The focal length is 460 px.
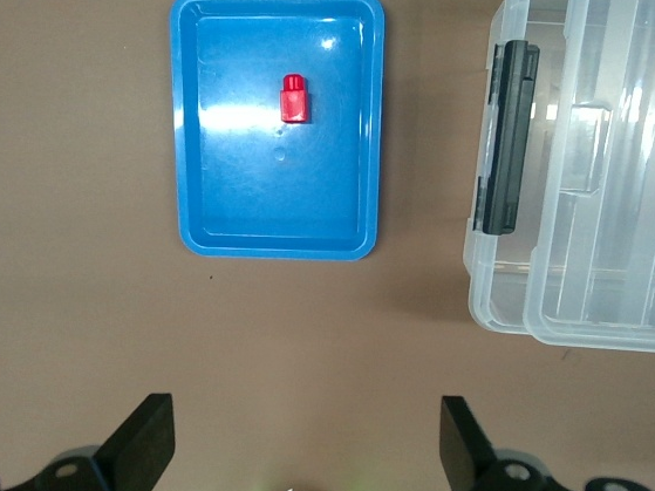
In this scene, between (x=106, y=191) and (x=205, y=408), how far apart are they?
0.350 metres

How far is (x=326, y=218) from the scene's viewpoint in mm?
621

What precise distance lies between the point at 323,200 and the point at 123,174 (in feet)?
0.915

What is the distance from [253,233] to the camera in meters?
0.632

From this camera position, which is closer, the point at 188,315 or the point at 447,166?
the point at 447,166

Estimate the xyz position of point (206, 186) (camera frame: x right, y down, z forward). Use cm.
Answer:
(-16.4, -8.0, 62.3)

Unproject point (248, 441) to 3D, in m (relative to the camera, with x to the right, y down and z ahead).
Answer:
(-0.121, 0.302, 0.696)

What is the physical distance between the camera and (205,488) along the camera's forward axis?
0.717 meters

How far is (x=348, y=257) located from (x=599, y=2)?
0.375 m

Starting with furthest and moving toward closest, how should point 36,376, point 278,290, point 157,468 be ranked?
point 36,376 → point 278,290 → point 157,468

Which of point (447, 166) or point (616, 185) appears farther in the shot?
point (447, 166)

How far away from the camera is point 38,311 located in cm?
67.7

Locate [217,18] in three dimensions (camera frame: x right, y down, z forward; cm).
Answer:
(-13.9, -28.8, 57.8)

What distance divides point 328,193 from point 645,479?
637 millimetres

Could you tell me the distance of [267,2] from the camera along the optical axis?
1.789ft

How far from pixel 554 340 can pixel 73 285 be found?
0.636m

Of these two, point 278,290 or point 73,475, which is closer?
point 73,475

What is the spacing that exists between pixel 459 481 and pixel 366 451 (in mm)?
616

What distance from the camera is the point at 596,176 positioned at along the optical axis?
1.296ft

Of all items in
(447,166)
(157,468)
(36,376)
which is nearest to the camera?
(157,468)

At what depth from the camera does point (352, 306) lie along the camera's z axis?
2.109 ft

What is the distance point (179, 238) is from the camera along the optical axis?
2.104ft

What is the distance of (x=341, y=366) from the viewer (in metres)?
0.661
